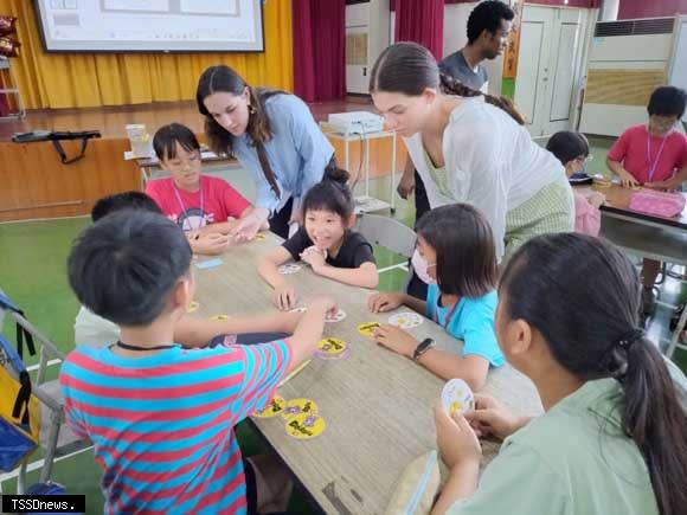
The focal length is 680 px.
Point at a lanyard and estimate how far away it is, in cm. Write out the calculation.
Location: (184, 206)
Edge pixels: (175, 185), (198, 229)
Size in the image = sqrt((198 - 175)^2 + (229 - 185)^2) = 50 px
Actual size ≈ 20.6 cm
Distance = focal length * actual size / size in the image = 680 * 20.6 / 50 = 280.2 cm
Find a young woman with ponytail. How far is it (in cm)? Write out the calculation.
Location: (472, 147)
Edge pixels: (377, 59), (571, 230)
Size in the image = sqrt((571 - 377)^2 + (230 - 59)^2) = 259 px
Actual size ≈ 77.2 cm
Distance = focal length * actual size / size in the image = 680 * 77.2 / 259 = 202.7 cm
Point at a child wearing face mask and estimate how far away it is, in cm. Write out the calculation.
Location: (450, 296)
Edge pixels: (445, 379), (455, 204)
Size in the image = sqrt((455 - 445)^2 + (379 - 204)^2) = 175 px
Actual size ≈ 49.1 cm
Distance = focal length * actual size / size in the image = 680 * 49.1 / 175 = 190.8 cm
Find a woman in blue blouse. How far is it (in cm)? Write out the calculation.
Location: (264, 143)
Edge pixels: (219, 65), (299, 219)
Size in the image = sqrt((299 - 219)^2 + (219 - 65)^2) = 174 px
Actual size ≈ 69.7 cm
Distance = focal length * actual size / size in the image = 680 * 69.7 / 174 = 272.4 cm
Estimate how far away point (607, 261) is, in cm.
130.1
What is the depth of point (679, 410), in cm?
125.0
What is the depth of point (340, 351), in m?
1.879
